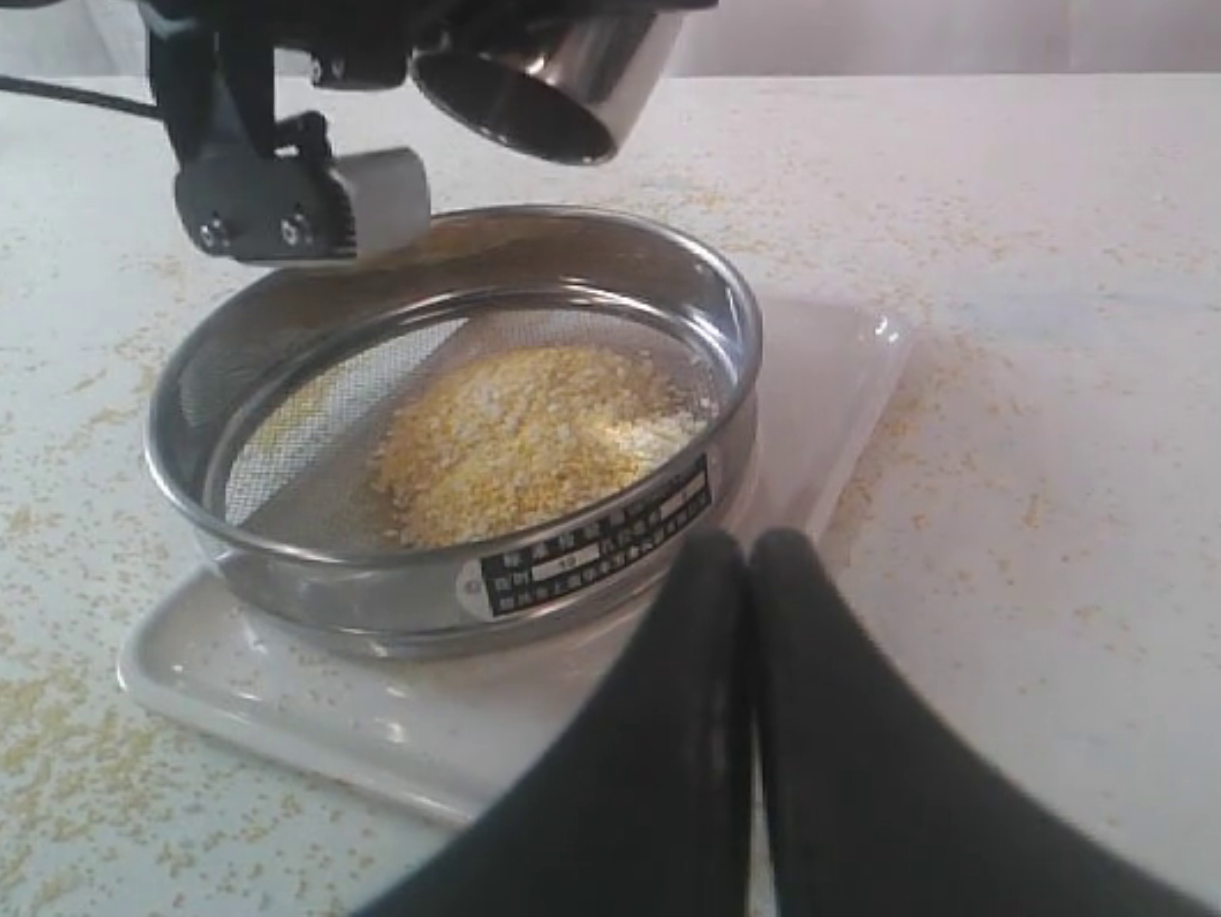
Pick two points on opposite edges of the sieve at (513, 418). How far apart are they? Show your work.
Physical span ≈ 17.9 cm
Edge pixels: (191, 526), (762, 336)
Span in the image = sqrt((762 - 191)^2 + (526 - 336)^2) = 602 px
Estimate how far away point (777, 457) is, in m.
0.409
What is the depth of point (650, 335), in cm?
46.4
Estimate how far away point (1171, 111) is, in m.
0.626
